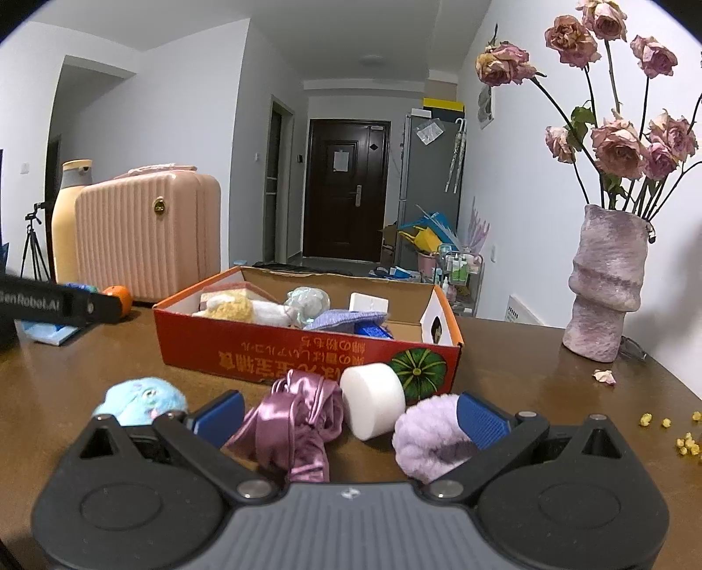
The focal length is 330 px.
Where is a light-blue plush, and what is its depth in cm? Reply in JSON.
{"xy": [141, 401], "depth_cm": 21.4}
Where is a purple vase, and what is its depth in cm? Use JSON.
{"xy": [608, 281], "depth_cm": 37.3}
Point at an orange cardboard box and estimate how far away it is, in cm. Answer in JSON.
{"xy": [281, 351], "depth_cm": 30.5}
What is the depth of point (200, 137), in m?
2.36
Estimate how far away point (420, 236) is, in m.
2.56
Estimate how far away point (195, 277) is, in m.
0.51
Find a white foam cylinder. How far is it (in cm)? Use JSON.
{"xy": [373, 401], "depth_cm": 23.6}
